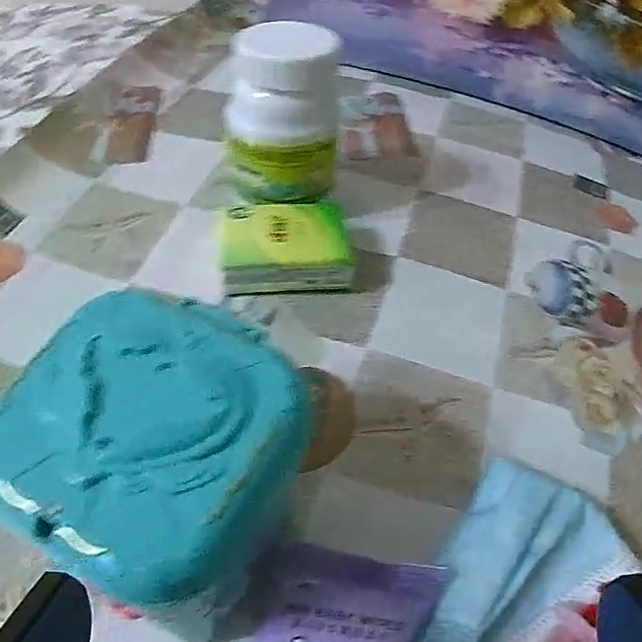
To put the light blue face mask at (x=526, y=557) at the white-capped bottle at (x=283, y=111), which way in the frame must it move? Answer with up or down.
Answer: up
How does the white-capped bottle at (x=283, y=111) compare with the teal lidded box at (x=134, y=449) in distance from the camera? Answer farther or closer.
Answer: farther
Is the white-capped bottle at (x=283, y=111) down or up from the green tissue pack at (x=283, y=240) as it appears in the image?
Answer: up
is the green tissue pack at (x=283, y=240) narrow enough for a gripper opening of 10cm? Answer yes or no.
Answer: Yes.
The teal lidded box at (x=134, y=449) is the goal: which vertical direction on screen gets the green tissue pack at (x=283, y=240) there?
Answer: down
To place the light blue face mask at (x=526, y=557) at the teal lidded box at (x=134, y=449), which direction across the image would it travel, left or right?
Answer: left
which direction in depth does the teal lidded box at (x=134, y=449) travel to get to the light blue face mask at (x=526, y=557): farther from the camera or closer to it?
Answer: farther
